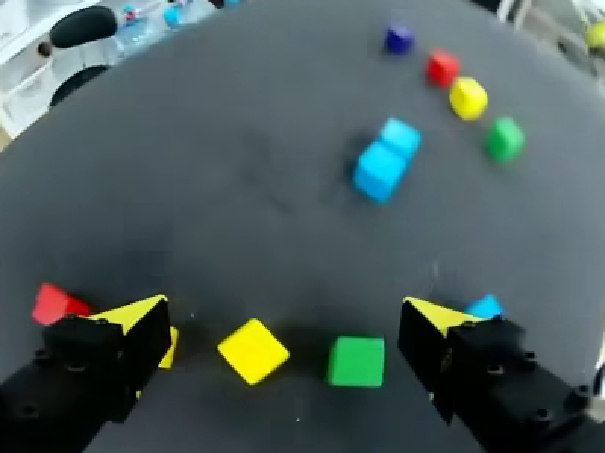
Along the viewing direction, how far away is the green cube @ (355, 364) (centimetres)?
It's about 16.4 centimetres away.
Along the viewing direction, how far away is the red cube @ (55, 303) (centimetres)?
It's about 17.7 centimetres away.
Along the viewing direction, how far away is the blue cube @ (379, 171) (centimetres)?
It's about 24.4 centimetres away.
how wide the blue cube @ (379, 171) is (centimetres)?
Approximately 3.5 centimetres.
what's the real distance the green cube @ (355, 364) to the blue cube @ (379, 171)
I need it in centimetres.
Around 14.5 centimetres, point to point.
